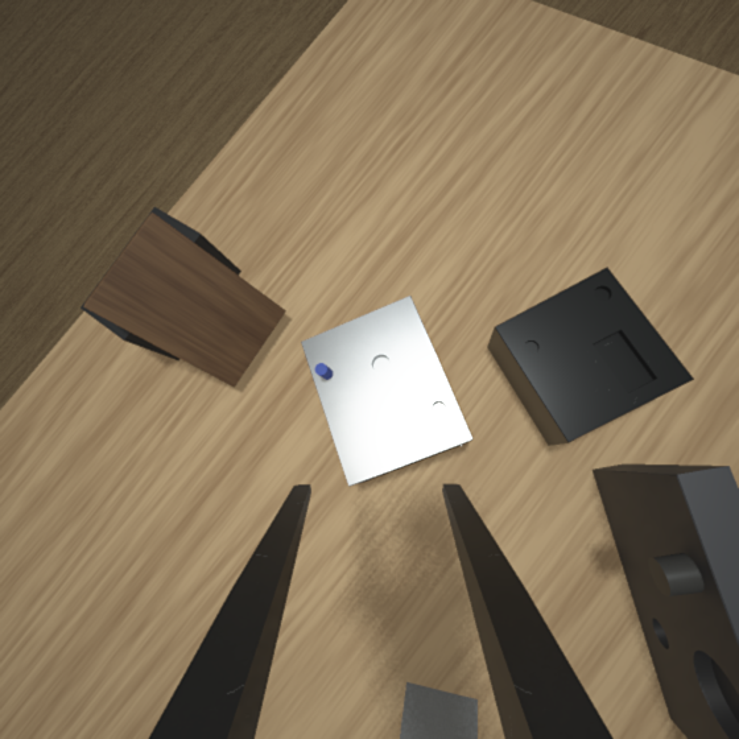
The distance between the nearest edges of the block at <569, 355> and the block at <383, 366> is 2 in.
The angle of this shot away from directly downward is 17 degrees.
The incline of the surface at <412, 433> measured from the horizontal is 0 degrees.
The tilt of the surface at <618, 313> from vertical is 90 degrees.
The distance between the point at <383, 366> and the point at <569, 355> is 5 in.
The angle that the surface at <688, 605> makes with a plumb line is 0 degrees.
